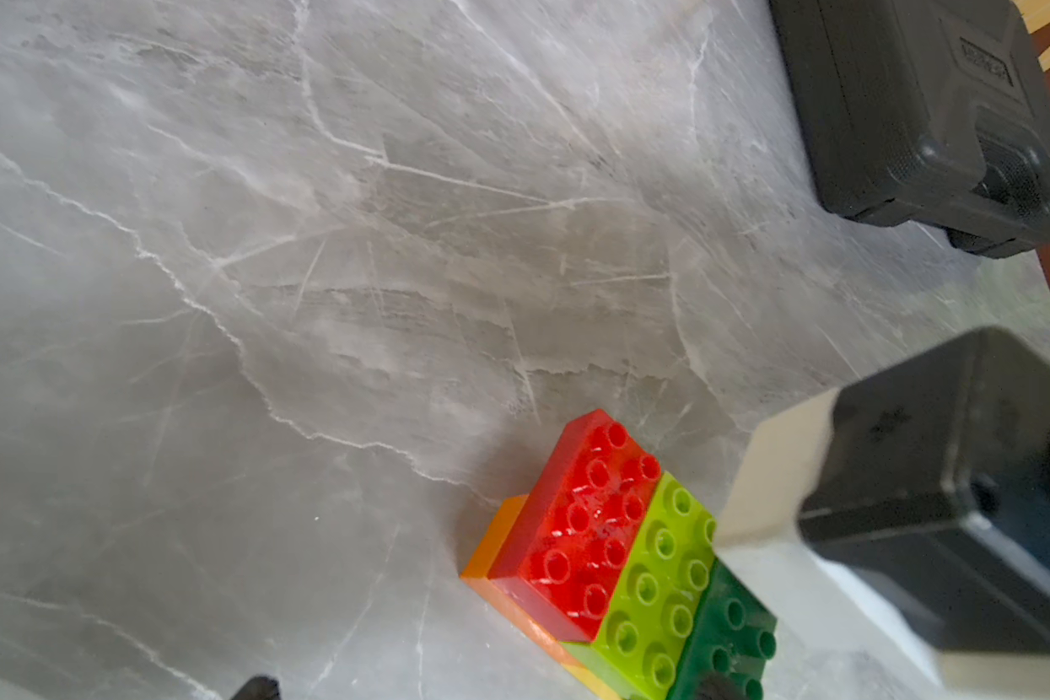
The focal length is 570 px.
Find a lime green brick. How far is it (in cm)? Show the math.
Pixel: (632, 654)
Opposite edges: (608, 683), (708, 511)
Span in pixels = sqrt((708 - 608)^2 + (683 - 511)^2) = 199 px
Physical span ≈ 6.4 cm
Distance from the camera = focal length * physical span / span in pixels = 570 * 6.4 / 199 = 18.3 cm
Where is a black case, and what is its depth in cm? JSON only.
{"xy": [930, 119], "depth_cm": 31.4}
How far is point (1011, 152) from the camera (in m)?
0.39
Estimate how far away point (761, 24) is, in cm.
39.0
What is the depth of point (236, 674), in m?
0.16
